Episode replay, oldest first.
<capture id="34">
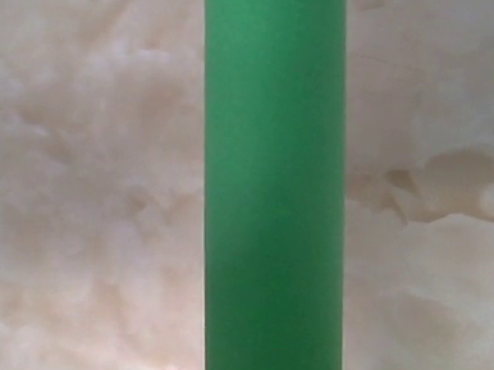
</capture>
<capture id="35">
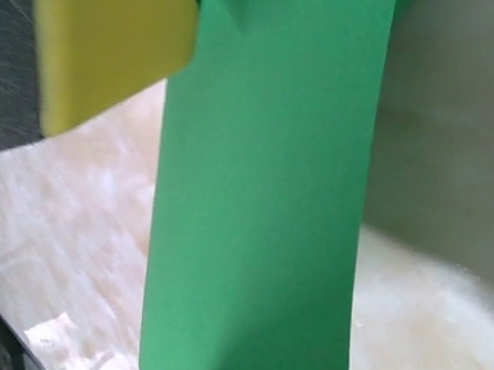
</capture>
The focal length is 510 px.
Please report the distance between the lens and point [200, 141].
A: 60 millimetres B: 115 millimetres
B
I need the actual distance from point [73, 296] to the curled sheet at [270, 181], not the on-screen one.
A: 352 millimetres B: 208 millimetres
B
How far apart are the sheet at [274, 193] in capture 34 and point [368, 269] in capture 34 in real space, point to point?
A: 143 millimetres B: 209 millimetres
A
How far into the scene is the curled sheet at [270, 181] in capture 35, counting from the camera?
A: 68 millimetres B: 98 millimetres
B
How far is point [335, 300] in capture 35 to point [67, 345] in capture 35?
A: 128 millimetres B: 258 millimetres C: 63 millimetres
B
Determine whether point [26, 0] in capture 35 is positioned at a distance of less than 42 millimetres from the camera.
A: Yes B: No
B
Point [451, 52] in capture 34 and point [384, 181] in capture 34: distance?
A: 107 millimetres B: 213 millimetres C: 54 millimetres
C
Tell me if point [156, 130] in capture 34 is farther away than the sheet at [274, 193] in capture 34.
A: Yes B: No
A
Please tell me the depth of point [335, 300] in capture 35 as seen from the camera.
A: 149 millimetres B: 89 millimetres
B
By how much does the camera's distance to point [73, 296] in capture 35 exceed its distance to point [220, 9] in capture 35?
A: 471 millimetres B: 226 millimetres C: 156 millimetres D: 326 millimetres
C
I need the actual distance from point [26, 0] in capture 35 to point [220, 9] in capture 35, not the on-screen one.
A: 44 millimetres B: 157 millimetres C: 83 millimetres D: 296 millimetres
A
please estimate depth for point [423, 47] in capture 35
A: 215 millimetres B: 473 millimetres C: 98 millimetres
C
